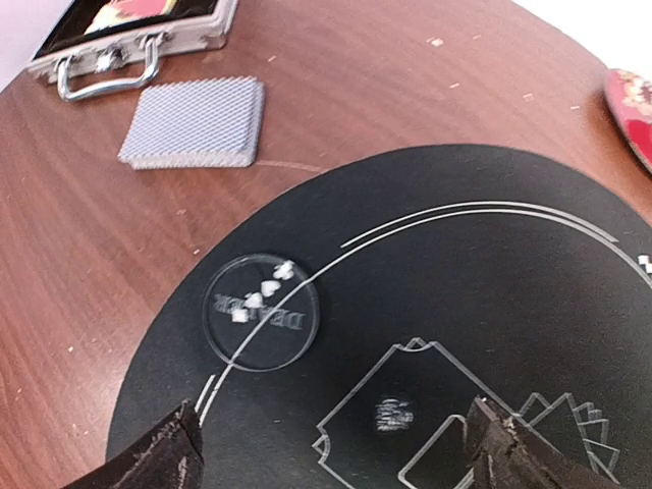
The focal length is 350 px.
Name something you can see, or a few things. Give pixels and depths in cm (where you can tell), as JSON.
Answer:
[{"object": "black mat", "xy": [489, 255], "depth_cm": 19.0}, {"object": "table", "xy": [60, 255], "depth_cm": 18.4}, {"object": "clear dealer disc", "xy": [260, 311]}, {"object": "card deck", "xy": [194, 122], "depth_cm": 19.8}]

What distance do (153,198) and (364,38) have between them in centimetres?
20.8

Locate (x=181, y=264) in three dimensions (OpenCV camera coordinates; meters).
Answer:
(-0.086, 0.013, 0.186)

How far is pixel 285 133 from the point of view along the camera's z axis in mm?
217

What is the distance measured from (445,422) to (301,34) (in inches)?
11.77

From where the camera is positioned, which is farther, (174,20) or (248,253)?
(174,20)

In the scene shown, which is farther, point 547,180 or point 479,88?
point 479,88

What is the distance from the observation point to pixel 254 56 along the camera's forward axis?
24.4 cm

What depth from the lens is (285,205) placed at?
7.76 inches

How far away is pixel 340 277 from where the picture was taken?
18.4 cm

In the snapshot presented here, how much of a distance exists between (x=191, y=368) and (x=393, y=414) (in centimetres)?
10.8

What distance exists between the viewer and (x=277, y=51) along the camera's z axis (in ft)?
0.807

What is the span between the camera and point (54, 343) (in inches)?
6.47

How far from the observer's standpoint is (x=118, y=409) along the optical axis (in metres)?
0.153

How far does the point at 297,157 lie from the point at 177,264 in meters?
0.098

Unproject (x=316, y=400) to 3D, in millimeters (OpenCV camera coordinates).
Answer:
(-7, 80, 161)

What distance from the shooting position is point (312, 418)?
0.519 feet

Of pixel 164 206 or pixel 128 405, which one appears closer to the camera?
pixel 128 405
